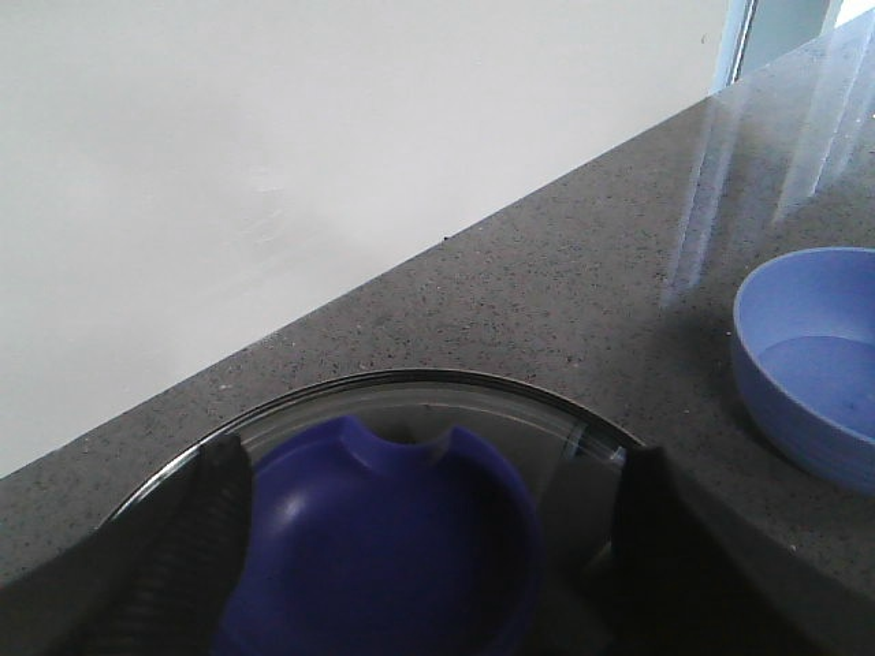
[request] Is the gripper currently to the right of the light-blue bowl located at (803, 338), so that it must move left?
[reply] No.
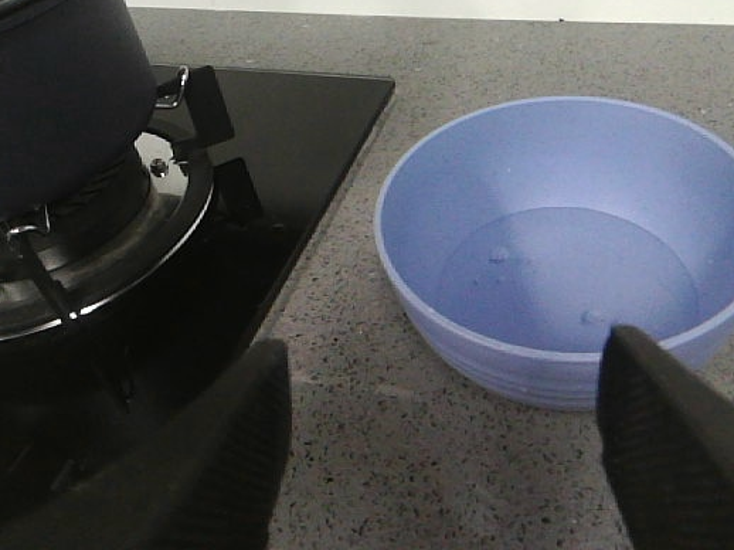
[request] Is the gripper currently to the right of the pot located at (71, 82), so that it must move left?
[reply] Yes.
